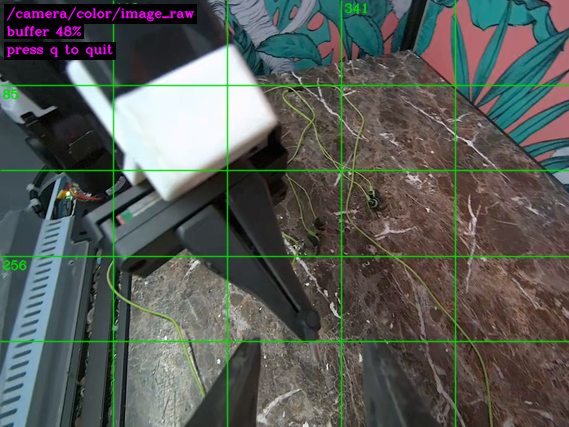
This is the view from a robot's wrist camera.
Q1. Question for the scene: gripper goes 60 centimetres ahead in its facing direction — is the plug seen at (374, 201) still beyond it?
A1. no

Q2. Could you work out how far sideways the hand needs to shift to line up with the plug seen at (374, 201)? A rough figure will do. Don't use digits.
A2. right: ten centimetres

